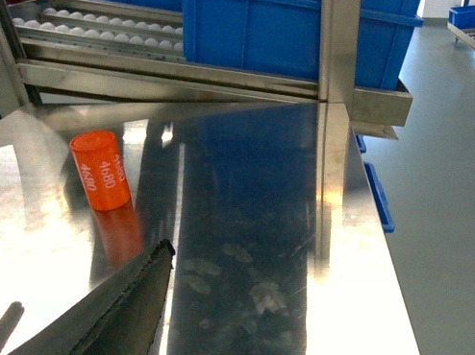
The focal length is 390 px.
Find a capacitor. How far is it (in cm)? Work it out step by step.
Pixel: (101, 171)
Edge pixels: (90, 131), (114, 209)
Size in the image = √((114 − 90)² + (209 − 131)²) = 82 px
True size ≈ 9.4 cm
Distance from the camera = focal length × true size / size in the image = 390 × 9.4 / 82 = 44.7 cm
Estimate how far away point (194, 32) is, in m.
0.780
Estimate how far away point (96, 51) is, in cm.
75.8
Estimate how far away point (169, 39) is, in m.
1.007
